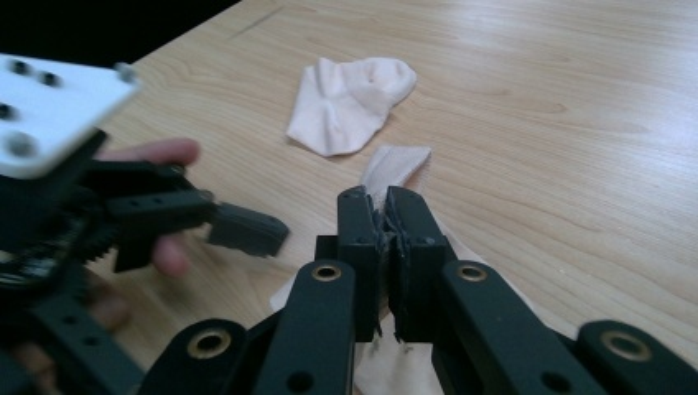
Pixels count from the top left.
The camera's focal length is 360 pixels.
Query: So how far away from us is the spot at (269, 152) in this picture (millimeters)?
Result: The depth is 272 millimeters.
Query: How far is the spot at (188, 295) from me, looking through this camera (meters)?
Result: It's roughly 0.204 meters from the lens.
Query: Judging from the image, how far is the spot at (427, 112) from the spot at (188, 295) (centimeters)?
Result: approx 20.6 centimeters
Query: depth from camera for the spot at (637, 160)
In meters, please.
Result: It's 0.215 meters away.
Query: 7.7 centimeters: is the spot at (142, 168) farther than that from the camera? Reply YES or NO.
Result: YES
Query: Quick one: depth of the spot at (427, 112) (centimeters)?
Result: The camera is 27.3 centimeters from the spot at (427, 112).
